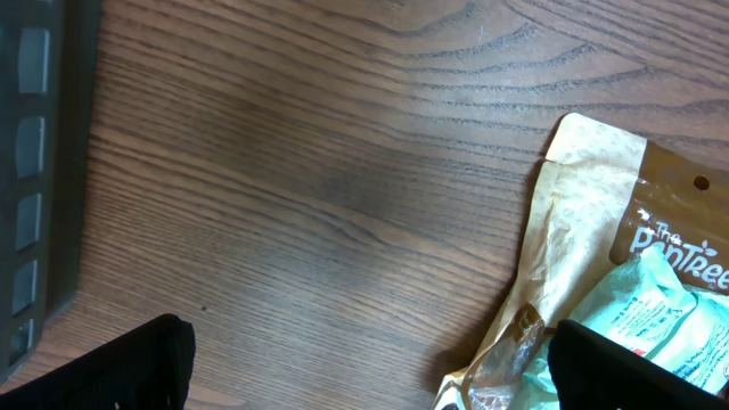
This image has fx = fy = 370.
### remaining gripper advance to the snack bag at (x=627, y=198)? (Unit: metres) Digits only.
0.10

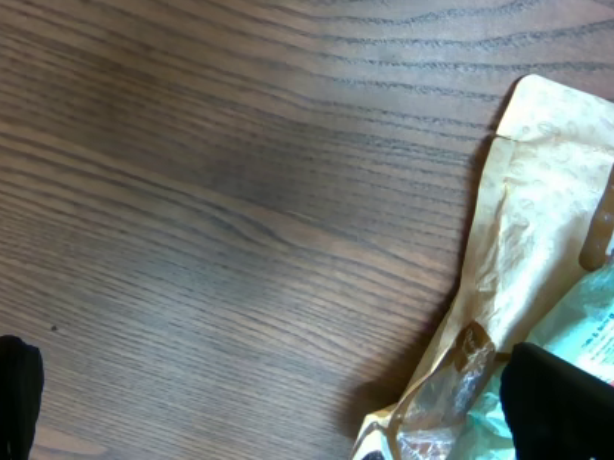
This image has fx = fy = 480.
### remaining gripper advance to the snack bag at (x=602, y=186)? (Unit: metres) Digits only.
0.10

